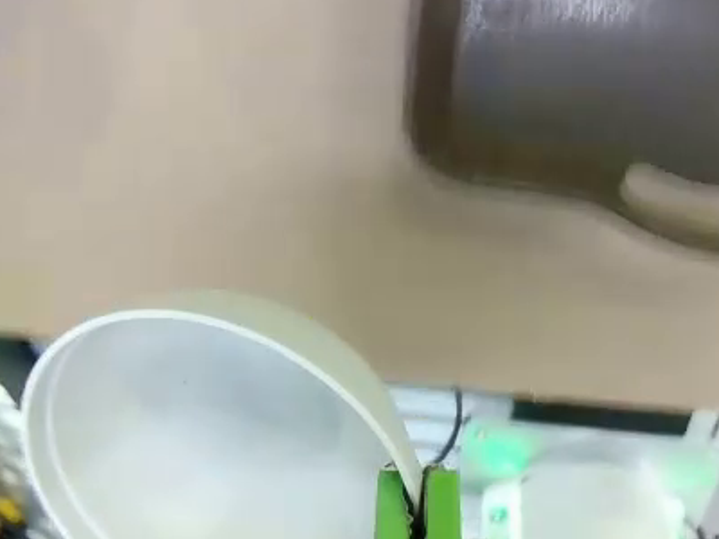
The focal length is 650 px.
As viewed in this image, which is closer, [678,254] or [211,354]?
[211,354]

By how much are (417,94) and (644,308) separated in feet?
0.532

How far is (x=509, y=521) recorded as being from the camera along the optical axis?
19.84 inches

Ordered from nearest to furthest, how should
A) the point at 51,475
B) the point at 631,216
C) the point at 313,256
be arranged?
the point at 51,475, the point at 631,216, the point at 313,256

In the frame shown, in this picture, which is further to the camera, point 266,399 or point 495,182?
point 495,182

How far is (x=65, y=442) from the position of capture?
16.8 centimetres

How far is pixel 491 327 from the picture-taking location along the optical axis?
0.336 m

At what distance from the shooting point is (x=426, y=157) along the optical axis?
0.912ft

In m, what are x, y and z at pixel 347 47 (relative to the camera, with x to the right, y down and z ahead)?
(-0.006, -0.103, 0.291)

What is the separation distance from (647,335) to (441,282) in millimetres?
115

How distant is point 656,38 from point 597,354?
168 millimetres

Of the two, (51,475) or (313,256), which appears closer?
(51,475)

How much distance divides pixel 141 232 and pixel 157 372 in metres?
0.190

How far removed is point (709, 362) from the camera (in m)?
0.323

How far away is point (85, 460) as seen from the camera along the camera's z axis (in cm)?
17.3

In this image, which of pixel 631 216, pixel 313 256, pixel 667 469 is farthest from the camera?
pixel 667 469

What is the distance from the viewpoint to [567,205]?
30.4 cm

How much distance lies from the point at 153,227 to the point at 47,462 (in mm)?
194

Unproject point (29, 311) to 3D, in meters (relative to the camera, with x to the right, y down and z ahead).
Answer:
(-0.211, 0.023, 0.380)

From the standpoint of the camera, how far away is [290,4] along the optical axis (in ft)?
0.939

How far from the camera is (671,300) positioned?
31.3 cm

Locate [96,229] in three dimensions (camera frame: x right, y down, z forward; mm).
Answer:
(-149, -25, 348)

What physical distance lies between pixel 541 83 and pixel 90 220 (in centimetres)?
24.9
